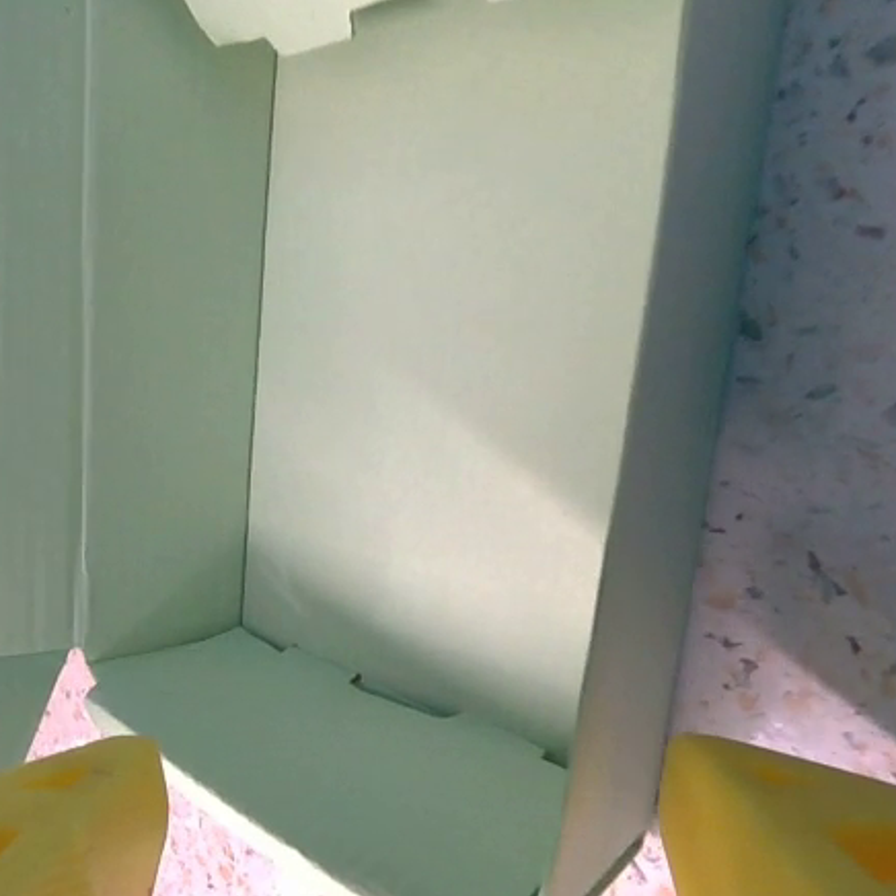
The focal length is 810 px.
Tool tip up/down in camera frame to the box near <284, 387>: Up.
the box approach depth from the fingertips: 0.094 meters.
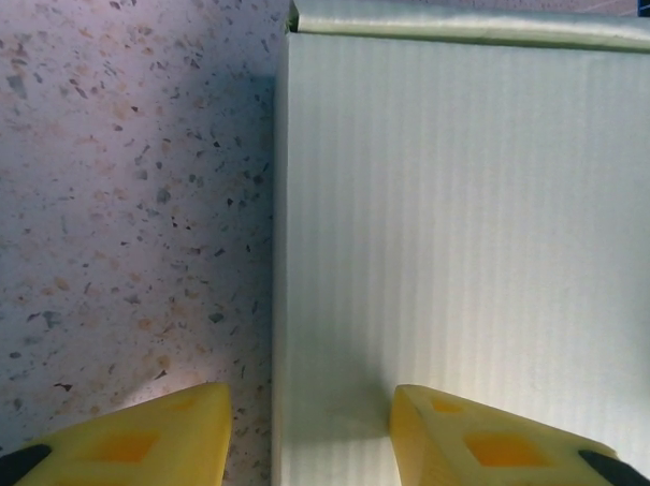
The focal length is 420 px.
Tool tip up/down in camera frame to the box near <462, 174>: Up.
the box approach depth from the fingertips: 0.032 meters.
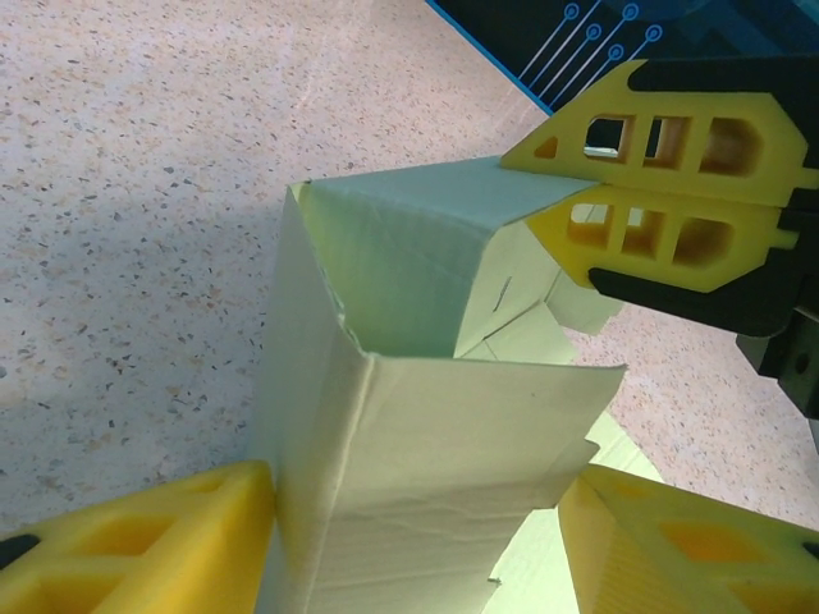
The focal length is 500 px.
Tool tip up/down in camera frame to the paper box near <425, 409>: Up.
